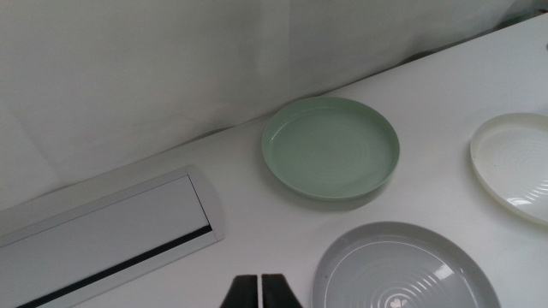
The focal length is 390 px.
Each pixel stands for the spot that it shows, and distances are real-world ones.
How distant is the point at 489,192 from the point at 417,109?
158 millimetres

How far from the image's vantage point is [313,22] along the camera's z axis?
1.644ft

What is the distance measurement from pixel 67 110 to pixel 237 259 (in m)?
0.25

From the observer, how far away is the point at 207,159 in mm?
553

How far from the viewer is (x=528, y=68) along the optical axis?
602mm

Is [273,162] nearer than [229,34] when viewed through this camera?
No

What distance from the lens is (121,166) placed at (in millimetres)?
531

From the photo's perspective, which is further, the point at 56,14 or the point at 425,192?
the point at 425,192

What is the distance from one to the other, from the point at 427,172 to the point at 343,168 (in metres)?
0.11

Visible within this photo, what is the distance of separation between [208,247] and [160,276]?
0.204 feet

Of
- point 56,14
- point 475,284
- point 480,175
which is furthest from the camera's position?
point 480,175

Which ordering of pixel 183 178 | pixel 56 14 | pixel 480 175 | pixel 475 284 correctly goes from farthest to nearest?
pixel 183 178
pixel 480 175
pixel 475 284
pixel 56 14

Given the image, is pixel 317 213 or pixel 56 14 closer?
pixel 56 14

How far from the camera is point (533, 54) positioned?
62.4cm

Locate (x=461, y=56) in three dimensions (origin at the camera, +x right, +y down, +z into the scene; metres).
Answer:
(0.300, -0.164, 0.636)

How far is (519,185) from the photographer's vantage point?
47.2 centimetres

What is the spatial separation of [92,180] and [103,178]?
0.01 metres

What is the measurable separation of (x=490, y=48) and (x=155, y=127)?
54.9 centimetres

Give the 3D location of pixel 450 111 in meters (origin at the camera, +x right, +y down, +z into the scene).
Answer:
(0.247, -0.064, 0.557)

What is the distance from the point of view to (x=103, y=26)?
0.37 metres

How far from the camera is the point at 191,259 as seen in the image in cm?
46.0

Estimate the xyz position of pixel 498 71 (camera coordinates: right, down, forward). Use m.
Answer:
(0.343, -0.132, 0.606)

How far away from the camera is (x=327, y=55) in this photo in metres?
0.56
